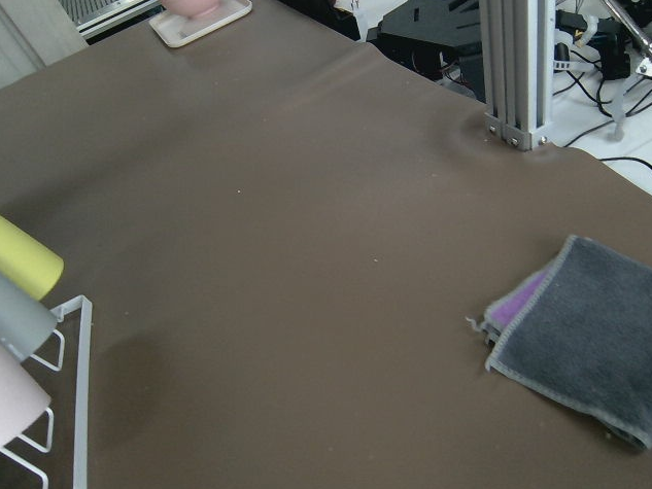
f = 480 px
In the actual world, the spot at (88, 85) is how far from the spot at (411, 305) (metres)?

1.00 m

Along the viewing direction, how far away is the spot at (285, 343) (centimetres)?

Depth: 41 cm.

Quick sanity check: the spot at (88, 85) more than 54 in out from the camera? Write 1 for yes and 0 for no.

0

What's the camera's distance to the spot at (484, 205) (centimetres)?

45 cm.

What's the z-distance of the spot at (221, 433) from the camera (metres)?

0.37 m from the camera.

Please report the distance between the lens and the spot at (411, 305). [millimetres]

The depth is 397 mm.

